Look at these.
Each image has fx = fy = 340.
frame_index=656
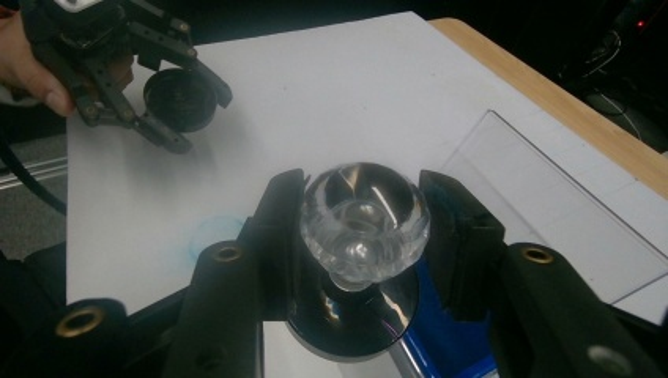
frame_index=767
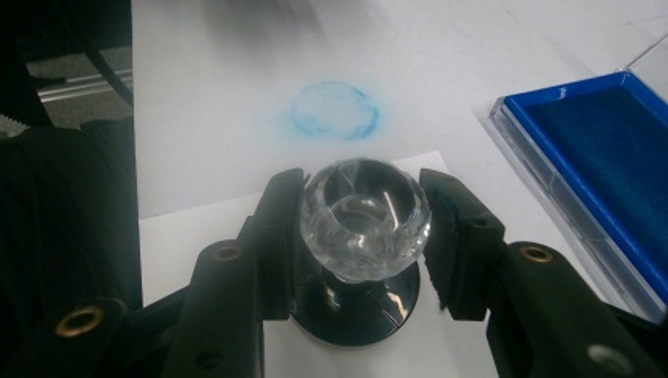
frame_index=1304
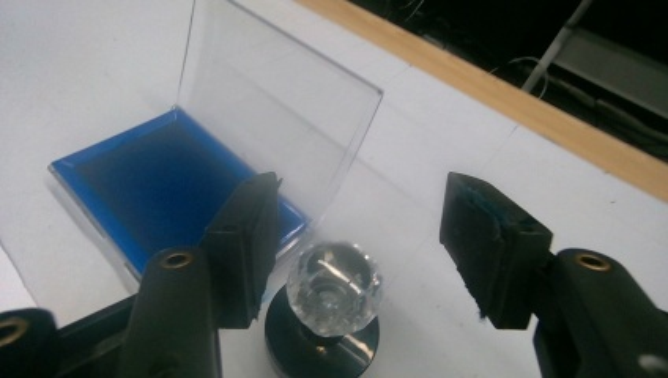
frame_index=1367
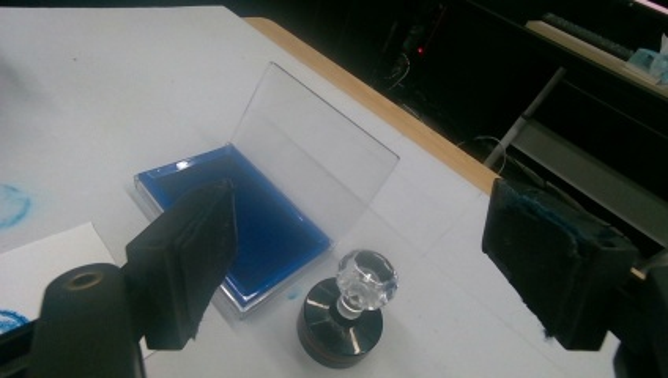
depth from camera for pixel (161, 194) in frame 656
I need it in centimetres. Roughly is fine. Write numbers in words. twenty-nine centimetres
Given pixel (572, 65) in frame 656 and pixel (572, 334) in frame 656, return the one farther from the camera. pixel (572, 65) in frame 656
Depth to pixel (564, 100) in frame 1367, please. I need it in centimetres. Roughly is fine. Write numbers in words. one hundred thirty-eight centimetres
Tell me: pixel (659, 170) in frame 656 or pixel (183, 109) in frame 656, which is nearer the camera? pixel (183, 109) in frame 656
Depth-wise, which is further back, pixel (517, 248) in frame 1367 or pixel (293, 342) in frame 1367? pixel (293, 342) in frame 1367
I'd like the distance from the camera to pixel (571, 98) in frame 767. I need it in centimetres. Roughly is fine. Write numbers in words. nineteen centimetres
